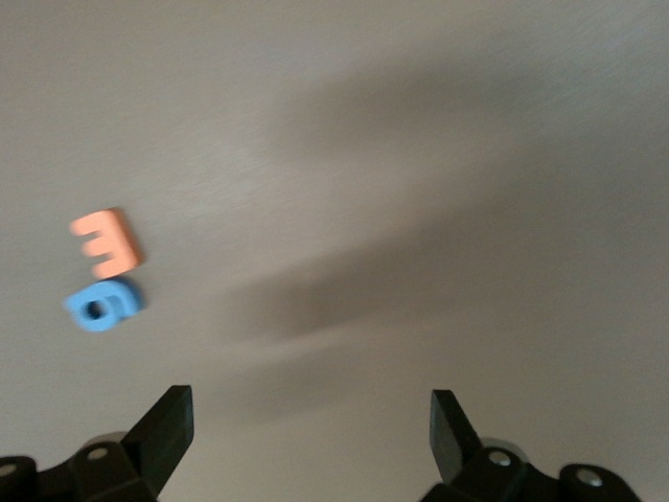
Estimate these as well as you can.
From the camera's view, if a tape measure were pulled out from the orange letter at (x=108, y=241) to reach the gripper, which way would it extend, right or left?
=> Right.
The orange letter at (x=108, y=241) sits toward which compass direction, west or east, if this photo was taken with the camera level and looking north?
=> West.
If the gripper slid straight sideways into the blue letter at (x=100, y=303), which side of the blue letter at (x=100, y=303), as the camera sees it, would not take the hit, right or left?
=> Left.
